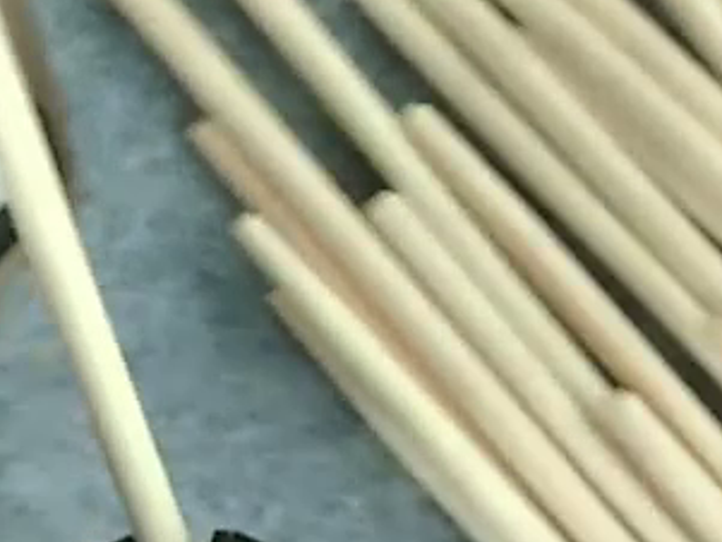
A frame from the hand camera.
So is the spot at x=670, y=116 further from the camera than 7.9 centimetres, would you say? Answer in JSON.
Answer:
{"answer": true}
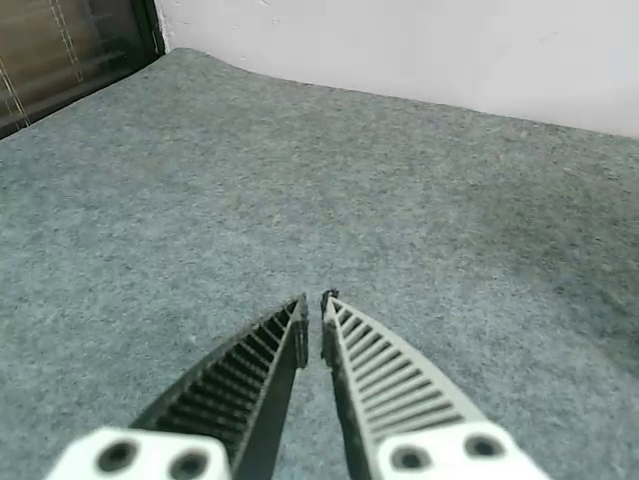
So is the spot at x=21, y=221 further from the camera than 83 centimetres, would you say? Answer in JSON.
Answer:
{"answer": false}
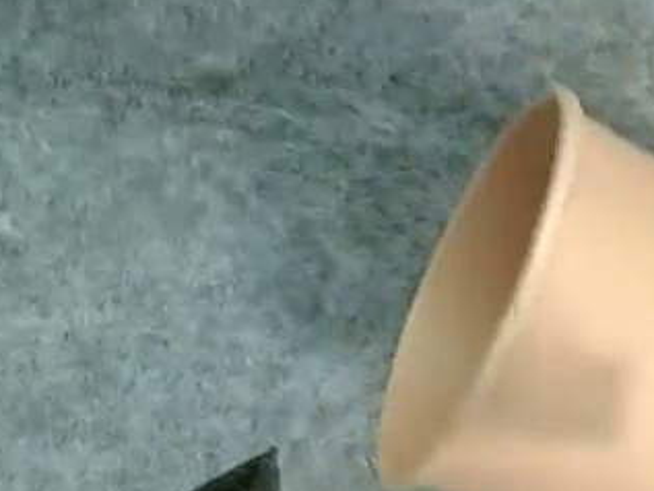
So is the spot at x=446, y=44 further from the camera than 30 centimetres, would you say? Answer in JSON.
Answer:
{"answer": false}
